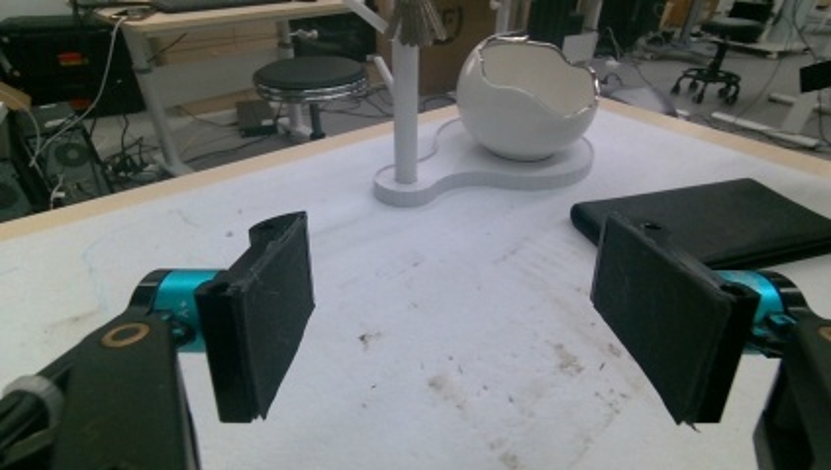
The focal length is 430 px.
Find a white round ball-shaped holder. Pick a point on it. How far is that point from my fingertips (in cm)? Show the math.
Where the fingertips would meet: pixel (452, 263), depth ≈ 11.4 cm
White round ball-shaped holder: pixel (520, 128), depth ≈ 37.7 cm
Ahead = object depth - fingertip depth = 37.7 - 11.4 = 26.3 cm
Right of the fingertips ≈ 8.3 cm
Down from the fingertips ≈ -10.2 cm
Straight-line distance = sqrt(ahead^2 + right^2 + down^2) = sqrt(26.3^2 + 8.3^2 + (-10.2)^2) = 29.4 cm
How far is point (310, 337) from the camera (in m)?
0.25
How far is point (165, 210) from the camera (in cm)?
35.9
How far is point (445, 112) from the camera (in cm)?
62.2
